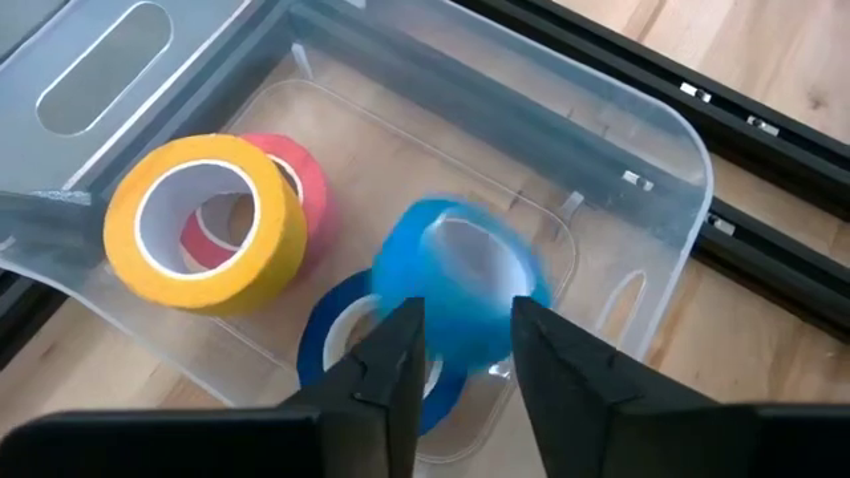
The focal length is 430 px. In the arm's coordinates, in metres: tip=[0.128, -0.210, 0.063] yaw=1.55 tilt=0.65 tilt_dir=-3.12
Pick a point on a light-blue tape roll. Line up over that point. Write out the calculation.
Light-blue tape roll: at (452, 271)
Spot straight below the gripper: (468, 322)
Error right in the picture ≈ -0.005 m
Error up in the picture ≈ 0.016 m
Picture right, in the arm's axes = (cos(yaw), sin(yaw)) = (cos(1.55), sin(1.55)) = (0.021, 1.000)
Picture up, in the arm's axes = (-sin(yaw), cos(yaw)) = (-1.000, 0.021)
Move = error right × picture right + error up × picture up = -0.005 × (0.021, 1.000) + 0.016 × (-1.000, 0.021) = (-0.016, -0.005) m
Target = tip + move = (0.128, -0.210) + (-0.016, -0.005) = (0.112, -0.215) m
Length of the move = √((-0.016)² + (-0.005)²) = 0.017 m
Lined up before moving (within 0.02 m)? 0.017 < 0.02, so yes
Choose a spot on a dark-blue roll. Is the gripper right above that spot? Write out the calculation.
Dark-blue roll: at (326, 337)
Spot straight below the gripper: (468, 322)
Error right in the picture ≈ -0.052 m
Error up in the picture ≈ -0.003 m
Picture right, in the arm's axes = (cos(yaw), sin(yaw)) = (cos(1.55), sin(1.55)) = (0.021, 1.000)
Picture up, in the arm's axes = (-sin(yaw), cos(yaw)) = (-1.000, 0.021)
Move = error right × picture right + error up × picture up = -0.052 × (0.021, 1.000) + (-0.003) × (-1.000, 0.021) = (0.002, -0.052) m
Target = tip + move = (0.128, -0.210) + (0.002, -0.052) = (0.130, -0.262) m
Length of the move = √(0.002² + (-0.052)²) = 0.052 m
Lined up (within 0.02 m)? 0.052 ≥ 0.02, so no
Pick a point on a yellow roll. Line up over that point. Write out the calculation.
Yellow roll: at (199, 218)
Spot straight below the gripper: (468, 322)
Error right in the picture ≈ -0.099 m
Error up in the picture ≈ 0.039 m
Picture right, in the arm's axes = (cos(yaw), sin(yaw)) = (cos(1.55), sin(1.55)) = (0.021, 1.000)
Picture up, in the arm's axes = (-sin(yaw), cos(yaw)) = (-1.000, 0.021)
Move = error right × picture right + error up × picture up = -0.099 × (0.021, 1.000) + 0.039 × (-1.000, 0.021) = (-0.041, -0.098) m
Target = tip + move = (0.128, -0.210) + (-0.041, -0.098) = (0.087, -0.308) m
Length of the move = √((-0.041)² + (-0.098)²) = 0.106 m
Lined up before moving (within 0.02 m)? 0.106 ≥ 0.02, so no
